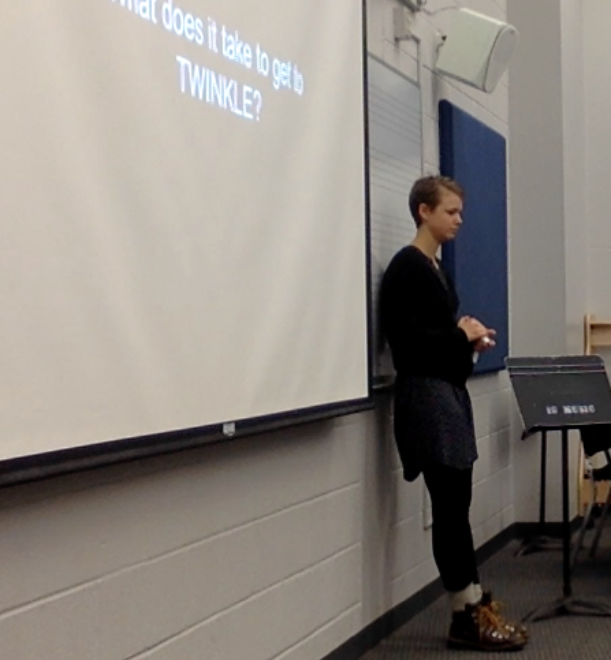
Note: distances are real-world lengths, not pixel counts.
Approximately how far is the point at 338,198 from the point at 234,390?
851mm

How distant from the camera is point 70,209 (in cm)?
207

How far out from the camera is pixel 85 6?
6.96 feet

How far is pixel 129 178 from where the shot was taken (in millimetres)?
2268

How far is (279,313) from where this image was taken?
9.79 feet

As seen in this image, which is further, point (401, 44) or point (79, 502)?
point (401, 44)

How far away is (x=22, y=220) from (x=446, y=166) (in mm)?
3169

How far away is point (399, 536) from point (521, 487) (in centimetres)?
206

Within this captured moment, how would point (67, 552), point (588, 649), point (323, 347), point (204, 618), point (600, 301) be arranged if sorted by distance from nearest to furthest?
point (67, 552) < point (204, 618) < point (323, 347) < point (588, 649) < point (600, 301)

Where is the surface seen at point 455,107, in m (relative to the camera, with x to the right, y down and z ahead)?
(0.61, -0.90, 5.01)

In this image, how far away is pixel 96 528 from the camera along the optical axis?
228 centimetres

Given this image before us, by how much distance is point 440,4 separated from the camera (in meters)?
4.96

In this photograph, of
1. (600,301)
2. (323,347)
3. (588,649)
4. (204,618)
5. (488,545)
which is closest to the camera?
(204,618)

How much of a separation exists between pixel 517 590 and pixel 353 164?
6.89 feet

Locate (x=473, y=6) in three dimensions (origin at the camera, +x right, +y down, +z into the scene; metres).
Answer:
(0.76, -1.46, 5.57)

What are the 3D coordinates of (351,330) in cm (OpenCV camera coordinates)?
(13, 0, 348)

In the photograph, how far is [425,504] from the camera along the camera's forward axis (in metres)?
4.53

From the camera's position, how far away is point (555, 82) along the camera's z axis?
245 inches

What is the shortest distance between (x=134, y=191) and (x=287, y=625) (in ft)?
4.57

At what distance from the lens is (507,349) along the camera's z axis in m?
5.95

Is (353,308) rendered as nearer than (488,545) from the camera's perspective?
Yes

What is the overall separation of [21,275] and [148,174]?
479mm

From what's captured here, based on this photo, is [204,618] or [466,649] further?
[466,649]
